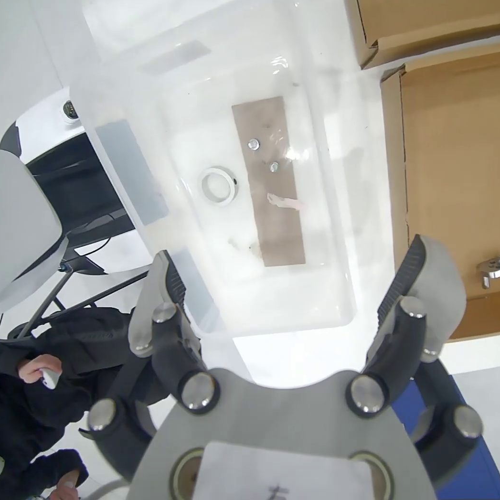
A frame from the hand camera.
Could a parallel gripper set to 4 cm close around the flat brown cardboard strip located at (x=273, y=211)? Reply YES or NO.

NO

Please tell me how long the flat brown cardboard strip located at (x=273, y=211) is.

21.4 cm

